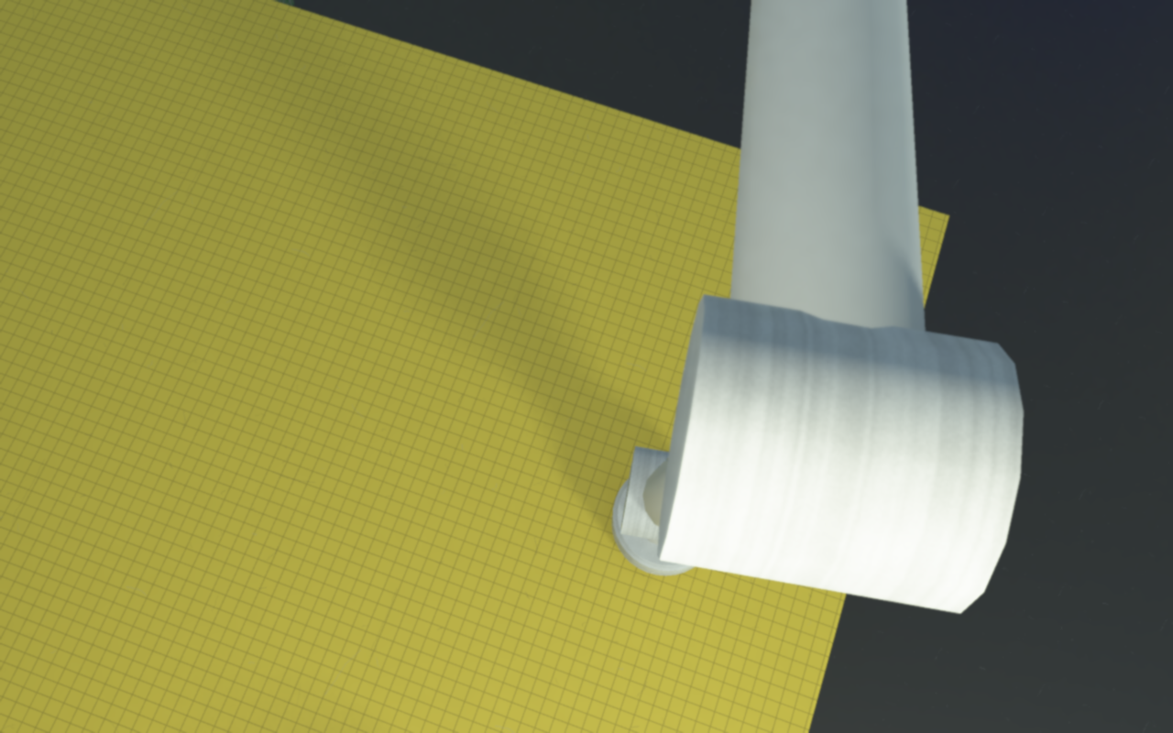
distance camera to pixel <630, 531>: 0.830 m.
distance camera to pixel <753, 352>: 0.256 m.
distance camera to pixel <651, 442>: 0.969 m.
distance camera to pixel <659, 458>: 0.828 m.
